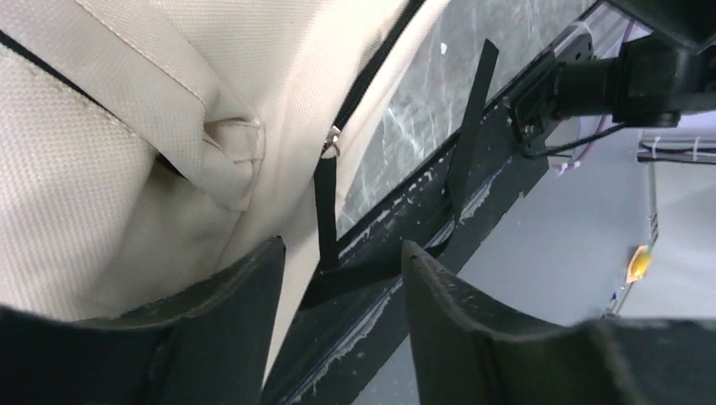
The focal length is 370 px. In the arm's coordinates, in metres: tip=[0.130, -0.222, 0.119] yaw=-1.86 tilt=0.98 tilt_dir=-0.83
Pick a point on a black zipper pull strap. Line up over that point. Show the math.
Black zipper pull strap: at (325, 211)
Going straight down, the gripper lands at: (306, 236)
Error right in the picture ≈ 0.008 m
Error up in the picture ≈ 0.012 m
Picture right, in the arm's axes = (cos(yaw), sin(yaw)) = (cos(-1.86), sin(-1.86)) = (-0.285, -0.958)
Picture up, in the arm's axes = (-sin(yaw), cos(yaw)) = (0.958, -0.285)
Move = error right · picture right + error up · picture up = 0.008 · (-0.285, -0.958) + 0.012 · (0.958, -0.285) = (0.009, -0.011) m
Goal = tip + move = (0.130, -0.222) + (0.009, -0.011) = (0.139, -0.233) m
Length of the move = √(0.009² + (-0.011)²) = 0.014 m
Lined up before the move (within 0.02 m)? 0.014 < 0.02, so yes
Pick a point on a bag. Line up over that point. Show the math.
Bag: at (126, 168)
Going straight down, the gripper lands at: (306, 236)
Error right in the picture ≈ -0.077 m
Error up in the picture ≈ 0.030 m
Picture right, in the arm's axes = (cos(yaw), sin(yaw)) = (cos(-1.86), sin(-1.86)) = (-0.285, -0.958)
Picture up, in the arm's axes = (-sin(yaw), cos(yaw)) = (0.958, -0.285)
Move = error right · picture right + error up · picture up = -0.077 · (-0.285, -0.958) + 0.030 · (0.958, -0.285) = (0.051, 0.065) m
Goal = tip + move = (0.130, -0.222) + (0.051, 0.065) = (0.181, -0.157) m
Length of the move = √(0.051² + 0.065²) = 0.083 m
Lined up before the move (within 0.02 m)? 0.083 ≥ 0.02, so no
